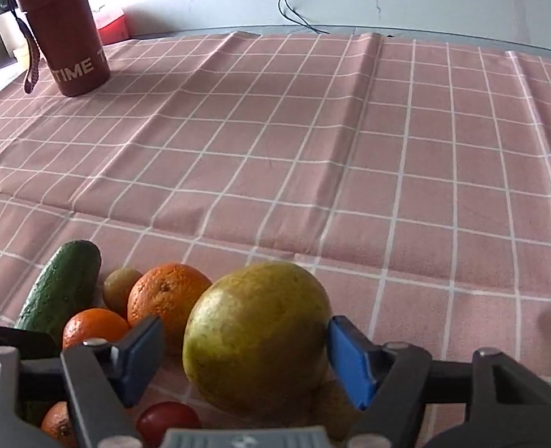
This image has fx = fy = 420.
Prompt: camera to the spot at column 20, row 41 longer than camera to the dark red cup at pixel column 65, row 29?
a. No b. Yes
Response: b

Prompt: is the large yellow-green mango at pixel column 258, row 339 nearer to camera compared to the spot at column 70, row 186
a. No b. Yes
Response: b

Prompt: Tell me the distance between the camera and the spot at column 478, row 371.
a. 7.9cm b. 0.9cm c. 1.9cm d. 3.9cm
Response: a

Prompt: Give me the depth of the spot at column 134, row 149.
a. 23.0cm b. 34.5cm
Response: b

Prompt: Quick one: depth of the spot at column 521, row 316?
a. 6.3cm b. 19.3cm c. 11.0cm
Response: b

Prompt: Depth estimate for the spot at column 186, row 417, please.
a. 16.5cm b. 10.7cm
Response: a

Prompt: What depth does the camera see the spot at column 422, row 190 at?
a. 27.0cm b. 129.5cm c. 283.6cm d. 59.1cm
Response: a

